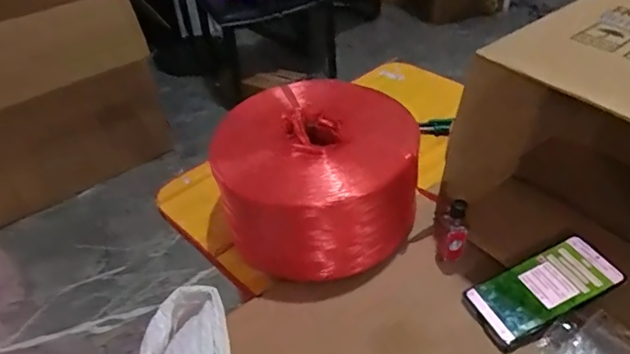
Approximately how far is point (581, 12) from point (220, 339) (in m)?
0.545

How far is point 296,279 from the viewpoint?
587 millimetres

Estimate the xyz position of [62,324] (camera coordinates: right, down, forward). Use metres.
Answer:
(-0.730, 0.427, 1.418)

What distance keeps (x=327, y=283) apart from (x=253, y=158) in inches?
7.79

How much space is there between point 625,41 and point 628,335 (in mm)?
295

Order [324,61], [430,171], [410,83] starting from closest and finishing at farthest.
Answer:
1. [430,171]
2. [410,83]
3. [324,61]

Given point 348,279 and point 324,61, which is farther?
point 324,61

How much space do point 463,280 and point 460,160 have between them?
0.144m

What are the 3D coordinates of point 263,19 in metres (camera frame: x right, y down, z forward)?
(-0.189, -0.579, 1.801)

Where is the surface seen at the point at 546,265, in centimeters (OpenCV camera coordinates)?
(26.7, 10.2, 56.6)

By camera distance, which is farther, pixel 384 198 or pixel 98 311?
pixel 98 311

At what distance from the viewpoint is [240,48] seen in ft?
6.235

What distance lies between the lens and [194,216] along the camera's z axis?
74.1 cm

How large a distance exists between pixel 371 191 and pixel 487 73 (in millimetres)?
172

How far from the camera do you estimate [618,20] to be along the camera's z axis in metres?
0.533

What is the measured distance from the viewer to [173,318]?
22.97 inches

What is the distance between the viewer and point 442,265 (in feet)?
1.959

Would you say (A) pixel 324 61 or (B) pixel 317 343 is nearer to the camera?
(B) pixel 317 343

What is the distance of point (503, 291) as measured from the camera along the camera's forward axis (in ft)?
1.807

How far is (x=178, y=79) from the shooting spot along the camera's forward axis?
6.569ft

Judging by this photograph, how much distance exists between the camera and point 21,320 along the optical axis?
1.436 metres

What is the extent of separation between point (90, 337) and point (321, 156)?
1095 mm

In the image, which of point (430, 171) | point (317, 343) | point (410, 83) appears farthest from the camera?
point (410, 83)
